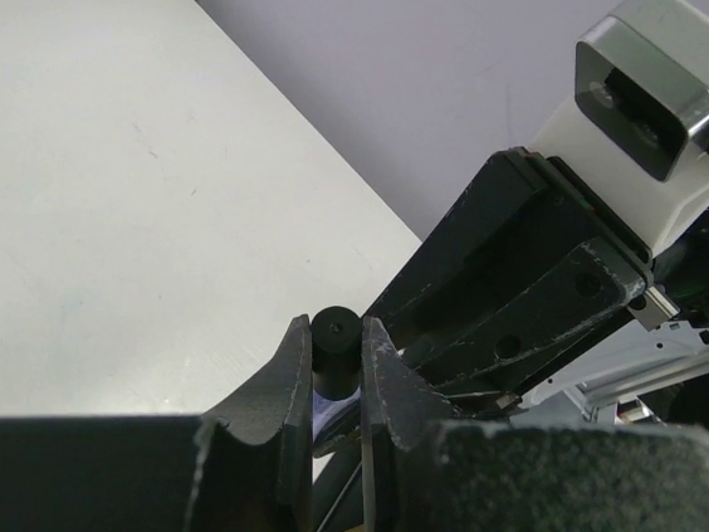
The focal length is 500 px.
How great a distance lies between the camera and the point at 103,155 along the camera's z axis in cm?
58.0

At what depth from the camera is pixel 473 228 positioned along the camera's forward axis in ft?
0.58

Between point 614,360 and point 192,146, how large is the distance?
0.57 m

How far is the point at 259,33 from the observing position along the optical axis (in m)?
0.86

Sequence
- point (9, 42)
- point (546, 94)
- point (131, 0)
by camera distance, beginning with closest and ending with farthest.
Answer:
point (9, 42) < point (546, 94) < point (131, 0)

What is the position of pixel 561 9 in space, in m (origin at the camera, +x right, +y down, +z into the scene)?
(0.263, -0.327, 0.630)

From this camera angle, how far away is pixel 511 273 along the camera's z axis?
185mm

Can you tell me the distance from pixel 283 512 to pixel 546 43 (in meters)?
0.73

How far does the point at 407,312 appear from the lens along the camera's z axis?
185 millimetres

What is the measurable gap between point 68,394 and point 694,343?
58.0 cm

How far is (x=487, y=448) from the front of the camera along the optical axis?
0.03 metres

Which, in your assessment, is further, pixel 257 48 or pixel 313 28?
pixel 257 48

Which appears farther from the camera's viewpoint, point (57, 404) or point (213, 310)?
point (213, 310)

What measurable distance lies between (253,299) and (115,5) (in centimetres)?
49.2

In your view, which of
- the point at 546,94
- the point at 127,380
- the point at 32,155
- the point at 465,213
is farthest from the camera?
the point at 546,94

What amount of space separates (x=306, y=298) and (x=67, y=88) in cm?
39.2

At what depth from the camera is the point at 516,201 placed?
166 millimetres

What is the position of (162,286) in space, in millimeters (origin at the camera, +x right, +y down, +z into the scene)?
(-212, 22, 540)

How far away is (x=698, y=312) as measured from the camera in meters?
0.25

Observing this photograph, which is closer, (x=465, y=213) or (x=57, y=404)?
(x=465, y=213)

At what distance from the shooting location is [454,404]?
0.20 m

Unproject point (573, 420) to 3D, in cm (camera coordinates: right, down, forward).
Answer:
(36.7, 25.9, 82.4)

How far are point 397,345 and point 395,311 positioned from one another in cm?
1.7
